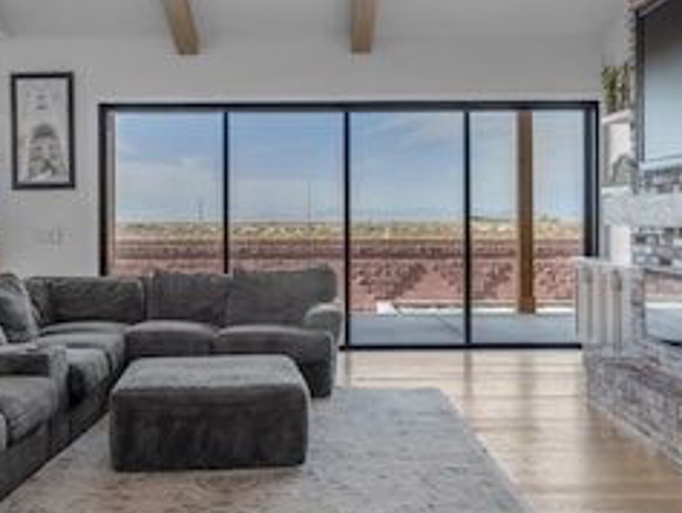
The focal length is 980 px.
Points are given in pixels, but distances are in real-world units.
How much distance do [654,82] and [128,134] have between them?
16.0 ft

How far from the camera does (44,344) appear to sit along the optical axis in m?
5.73

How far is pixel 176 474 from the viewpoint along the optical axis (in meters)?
4.49

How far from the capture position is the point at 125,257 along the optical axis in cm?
878

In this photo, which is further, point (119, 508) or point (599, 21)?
point (599, 21)

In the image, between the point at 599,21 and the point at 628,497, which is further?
the point at 599,21

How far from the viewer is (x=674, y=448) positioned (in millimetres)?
4819

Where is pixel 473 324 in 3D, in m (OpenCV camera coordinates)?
(1.19, 0.60, 8.95)

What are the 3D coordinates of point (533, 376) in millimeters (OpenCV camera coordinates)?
(1427, 883, 7404)

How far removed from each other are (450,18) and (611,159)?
186cm

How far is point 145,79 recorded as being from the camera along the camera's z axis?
8523 mm

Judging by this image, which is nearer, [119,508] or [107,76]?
[119,508]

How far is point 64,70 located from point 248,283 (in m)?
2.88

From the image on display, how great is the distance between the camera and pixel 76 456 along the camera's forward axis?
4803 mm

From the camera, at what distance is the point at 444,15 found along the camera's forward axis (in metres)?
8.28

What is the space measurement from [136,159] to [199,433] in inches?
187

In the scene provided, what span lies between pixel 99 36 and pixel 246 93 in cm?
137

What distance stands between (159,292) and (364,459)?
111 inches

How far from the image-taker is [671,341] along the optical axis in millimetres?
5591

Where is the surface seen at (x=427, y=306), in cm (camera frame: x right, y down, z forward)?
(78, 45, 906)

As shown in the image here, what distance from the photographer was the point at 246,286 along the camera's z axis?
277 inches
